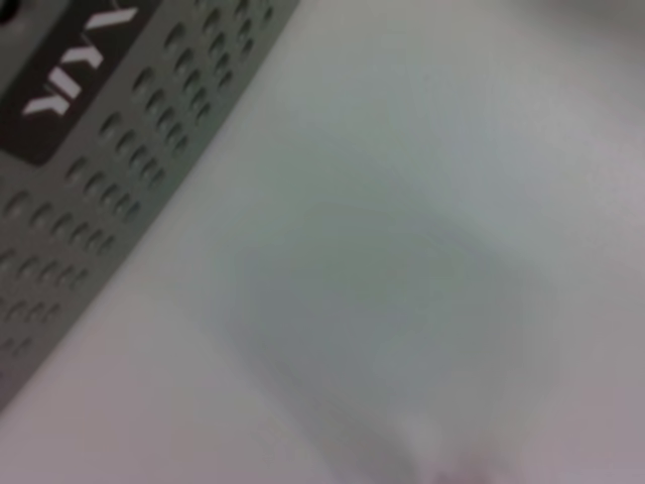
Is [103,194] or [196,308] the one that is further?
[196,308]

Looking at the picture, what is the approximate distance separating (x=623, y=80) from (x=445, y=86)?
0.059 meters

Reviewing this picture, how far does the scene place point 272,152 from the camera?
0.194 m

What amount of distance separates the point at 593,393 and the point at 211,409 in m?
0.118

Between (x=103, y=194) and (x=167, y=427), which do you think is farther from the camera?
(x=167, y=427)

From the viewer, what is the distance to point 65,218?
119 millimetres

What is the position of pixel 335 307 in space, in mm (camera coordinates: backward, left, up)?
(-191, -6, -19)

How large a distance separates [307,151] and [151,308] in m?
0.068

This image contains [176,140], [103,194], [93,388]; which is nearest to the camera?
[103,194]

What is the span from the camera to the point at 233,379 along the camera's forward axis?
0.612 feet

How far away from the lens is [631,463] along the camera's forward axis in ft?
0.625

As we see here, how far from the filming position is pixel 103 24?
0.090 meters

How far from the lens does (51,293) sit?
0.454ft

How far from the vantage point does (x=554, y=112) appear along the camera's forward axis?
20.1 cm

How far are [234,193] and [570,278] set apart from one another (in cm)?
11.0

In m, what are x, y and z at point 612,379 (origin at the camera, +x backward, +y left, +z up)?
(-0.194, -0.092, -0.042)

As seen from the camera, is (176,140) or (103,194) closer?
(103,194)

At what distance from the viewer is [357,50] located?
0.199 meters

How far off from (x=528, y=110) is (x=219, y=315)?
0.390 ft

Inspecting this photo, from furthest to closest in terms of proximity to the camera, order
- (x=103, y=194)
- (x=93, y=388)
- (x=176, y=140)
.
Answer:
(x=93, y=388), (x=176, y=140), (x=103, y=194)

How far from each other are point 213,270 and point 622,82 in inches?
5.77

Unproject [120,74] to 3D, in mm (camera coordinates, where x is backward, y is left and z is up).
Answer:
(-104, 33, 29)

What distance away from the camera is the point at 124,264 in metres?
0.187
